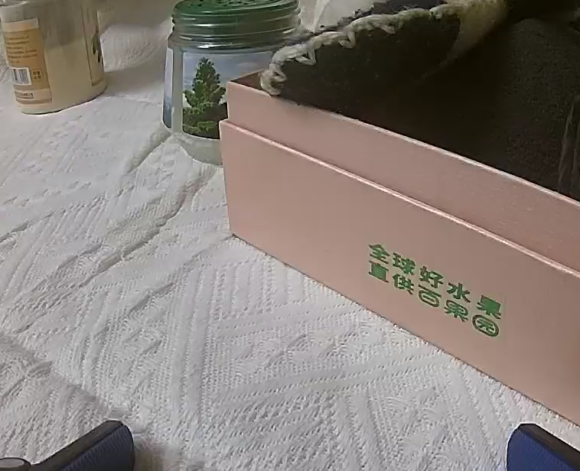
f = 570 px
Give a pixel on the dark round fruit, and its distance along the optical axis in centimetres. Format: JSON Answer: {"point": null, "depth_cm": null}
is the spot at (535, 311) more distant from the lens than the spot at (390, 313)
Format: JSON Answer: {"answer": false}
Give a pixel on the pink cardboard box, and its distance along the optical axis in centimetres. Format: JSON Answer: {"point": [466, 268], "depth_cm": 15.7}
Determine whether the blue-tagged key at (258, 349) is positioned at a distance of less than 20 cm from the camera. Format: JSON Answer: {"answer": null}
